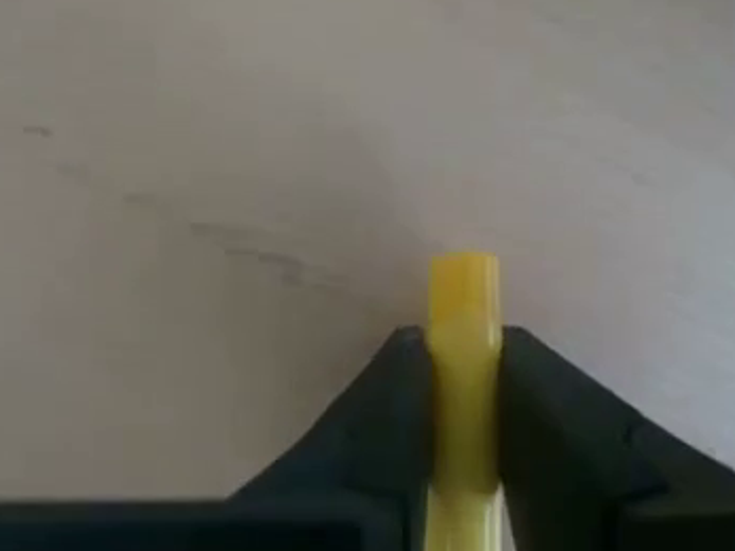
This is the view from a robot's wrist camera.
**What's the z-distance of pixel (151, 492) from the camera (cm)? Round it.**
Estimated at 9 cm.

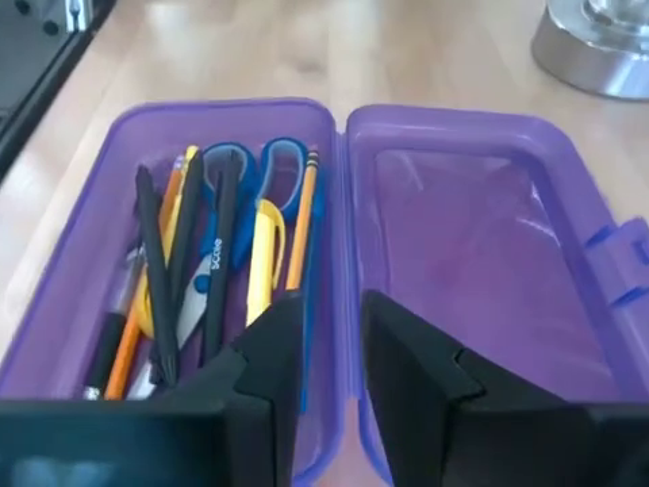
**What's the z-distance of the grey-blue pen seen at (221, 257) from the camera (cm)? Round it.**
Estimated at 22 cm.

